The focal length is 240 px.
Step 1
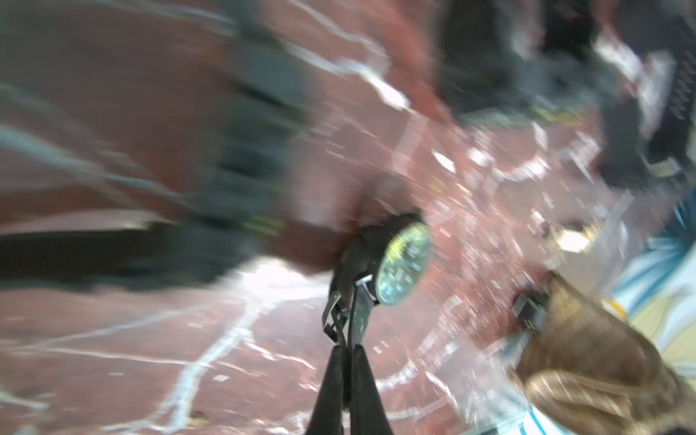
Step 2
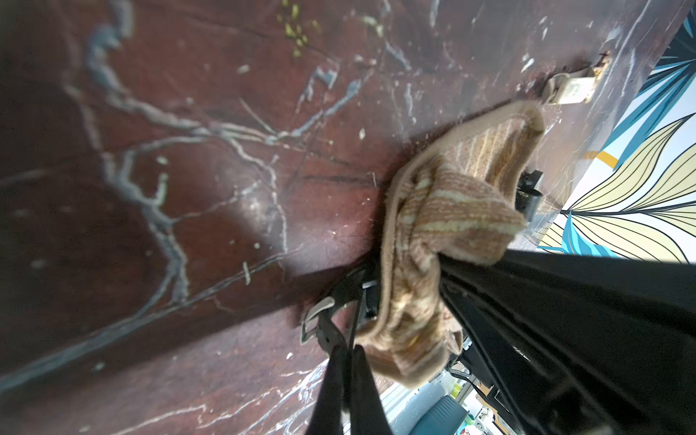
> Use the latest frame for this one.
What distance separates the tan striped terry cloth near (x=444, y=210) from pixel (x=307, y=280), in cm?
6.1
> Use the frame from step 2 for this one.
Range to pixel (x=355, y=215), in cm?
10.2
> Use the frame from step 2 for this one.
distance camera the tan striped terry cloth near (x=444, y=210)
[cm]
9.5
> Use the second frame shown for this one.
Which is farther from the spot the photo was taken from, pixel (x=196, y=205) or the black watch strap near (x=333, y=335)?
black watch strap near (x=333, y=335)
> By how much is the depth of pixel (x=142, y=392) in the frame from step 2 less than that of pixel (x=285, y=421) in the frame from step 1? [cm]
8.3
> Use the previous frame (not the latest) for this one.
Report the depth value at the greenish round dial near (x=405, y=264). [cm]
12.0
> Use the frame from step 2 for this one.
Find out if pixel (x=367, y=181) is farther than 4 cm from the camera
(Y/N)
Y
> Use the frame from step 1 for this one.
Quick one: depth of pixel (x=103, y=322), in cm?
8.8
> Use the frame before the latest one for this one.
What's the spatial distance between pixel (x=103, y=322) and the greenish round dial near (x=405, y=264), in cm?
12.2
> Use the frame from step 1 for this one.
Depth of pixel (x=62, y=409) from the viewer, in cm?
9.3
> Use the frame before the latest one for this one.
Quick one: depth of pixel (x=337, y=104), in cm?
9.6
